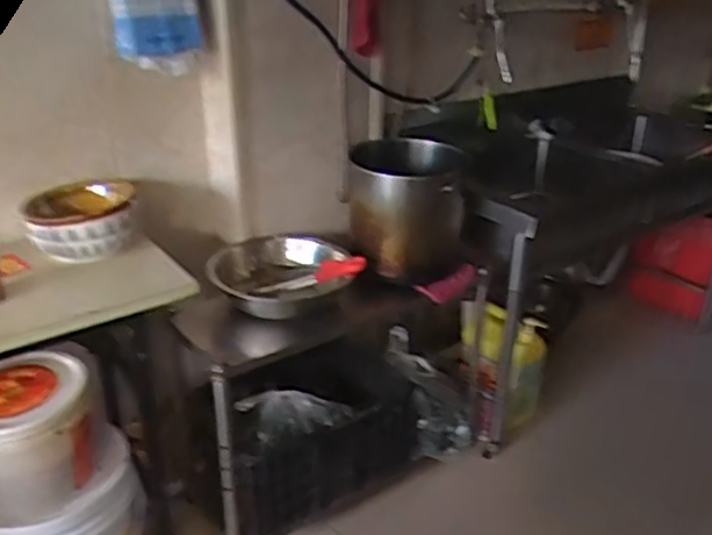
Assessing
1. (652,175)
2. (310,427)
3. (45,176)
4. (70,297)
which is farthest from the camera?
(652,175)

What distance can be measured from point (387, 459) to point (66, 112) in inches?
44.36

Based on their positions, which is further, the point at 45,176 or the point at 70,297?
the point at 45,176

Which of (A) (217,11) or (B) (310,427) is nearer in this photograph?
(A) (217,11)

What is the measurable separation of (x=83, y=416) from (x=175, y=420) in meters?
0.416

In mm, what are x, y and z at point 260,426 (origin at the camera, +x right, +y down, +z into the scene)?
(-234, 390, 1721)

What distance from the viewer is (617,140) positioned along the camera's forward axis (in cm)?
251.4

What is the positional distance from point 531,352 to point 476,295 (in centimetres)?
28.0

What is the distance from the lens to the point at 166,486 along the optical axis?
1721mm

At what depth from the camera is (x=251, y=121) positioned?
1.721 meters

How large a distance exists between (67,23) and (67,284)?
0.543m

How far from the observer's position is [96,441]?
1406 millimetres

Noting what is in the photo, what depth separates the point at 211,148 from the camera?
1745 millimetres

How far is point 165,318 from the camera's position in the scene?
1.607 metres

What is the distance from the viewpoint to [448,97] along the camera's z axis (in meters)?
2.064

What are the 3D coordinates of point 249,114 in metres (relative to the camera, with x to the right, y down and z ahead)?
(-0.260, -0.372, 1.706)

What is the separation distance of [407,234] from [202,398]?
0.651m

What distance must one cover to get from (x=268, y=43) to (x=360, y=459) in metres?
1.013

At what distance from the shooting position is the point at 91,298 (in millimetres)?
1434

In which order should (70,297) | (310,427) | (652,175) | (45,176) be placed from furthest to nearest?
(652,175) > (310,427) > (45,176) > (70,297)

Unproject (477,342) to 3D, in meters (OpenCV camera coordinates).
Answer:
(0.383, 0.235, 2.176)

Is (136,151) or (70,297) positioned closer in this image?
(70,297)

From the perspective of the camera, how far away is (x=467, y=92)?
6.861 feet
